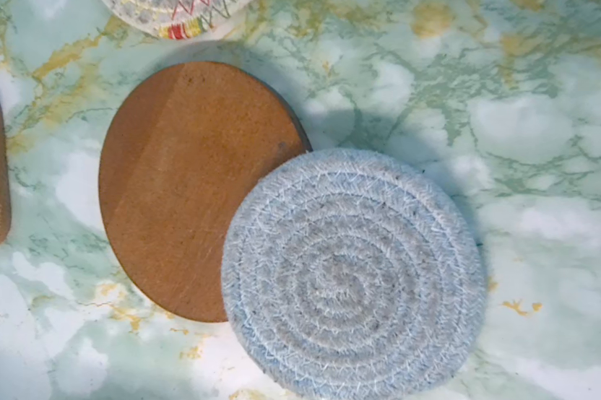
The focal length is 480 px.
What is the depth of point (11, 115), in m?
0.255
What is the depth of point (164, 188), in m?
0.222
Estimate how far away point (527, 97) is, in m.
0.179
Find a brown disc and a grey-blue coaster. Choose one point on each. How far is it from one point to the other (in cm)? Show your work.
Brown disc: at (202, 131), depth ≈ 21.2 cm
Grey-blue coaster: at (352, 273), depth ≈ 19.8 cm
Offset in the image plane ≈ 8.5 cm
Depth offset = 21.2 - 19.8 = 1.4 cm
Total distance = √(offset in the image plane² + depth offset²) = √(8.5² + 1.4²) = 8.6 cm
